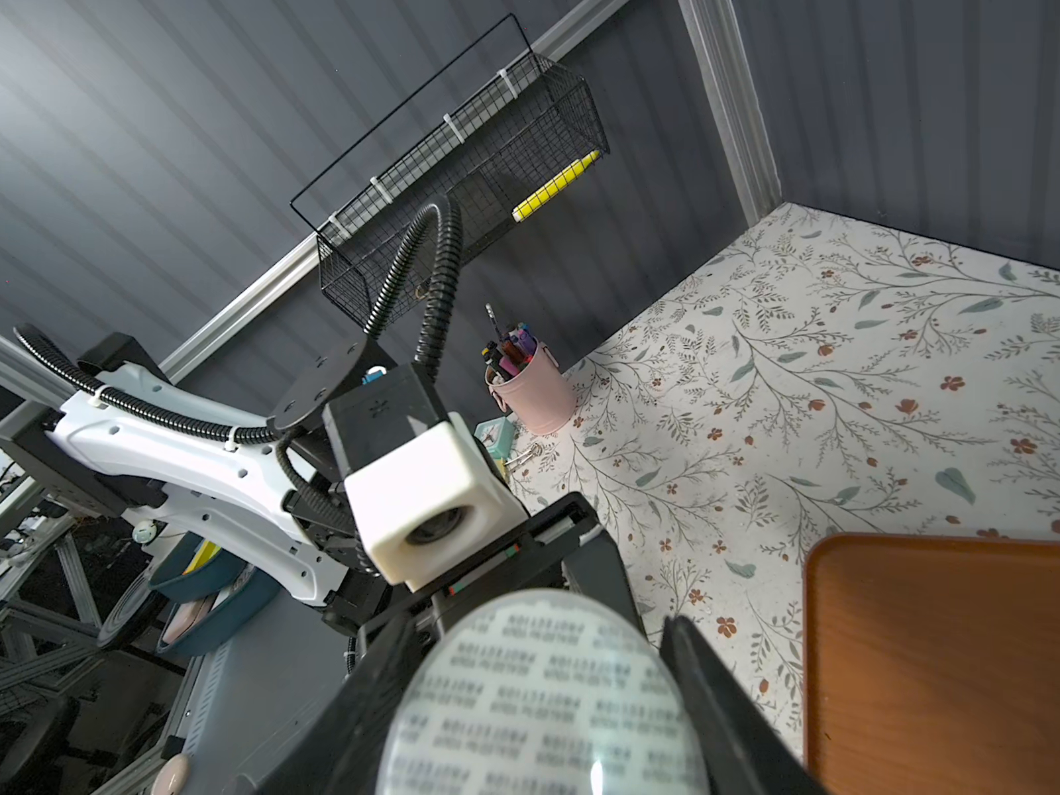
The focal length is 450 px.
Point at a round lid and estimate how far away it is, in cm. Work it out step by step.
Location: (542, 702)
Edges: (406, 692), (677, 692)
Span in pixels = 677 - 406 = 271 px
Real span ≈ 4.3 cm
Depth = focal length · real span / span in pixels = 450 · 4.3 / 271 = 7.1 cm
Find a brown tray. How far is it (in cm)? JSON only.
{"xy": [1006, 664], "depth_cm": 27.8}
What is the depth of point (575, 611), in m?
0.077
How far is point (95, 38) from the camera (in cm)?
48.3
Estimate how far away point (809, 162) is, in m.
0.639
